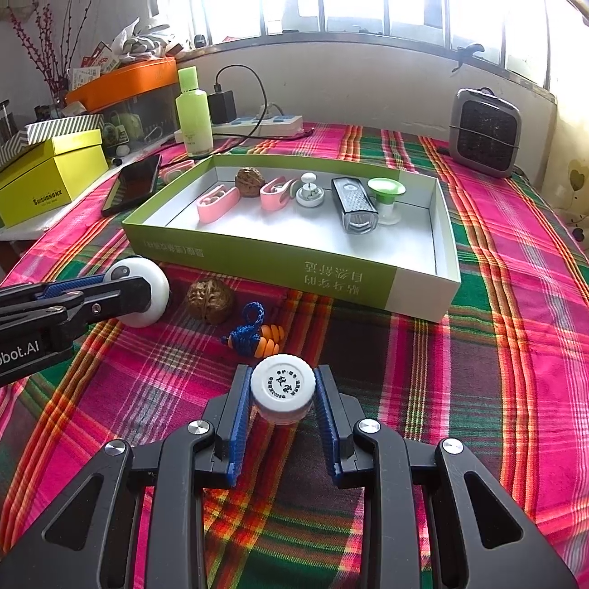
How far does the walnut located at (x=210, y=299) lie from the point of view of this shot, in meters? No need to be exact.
About 0.15 meters
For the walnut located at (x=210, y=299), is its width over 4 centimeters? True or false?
False
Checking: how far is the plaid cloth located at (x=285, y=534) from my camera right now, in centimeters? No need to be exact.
About 9 centimeters
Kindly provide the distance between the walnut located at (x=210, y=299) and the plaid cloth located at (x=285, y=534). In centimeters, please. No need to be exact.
About 12 centimeters
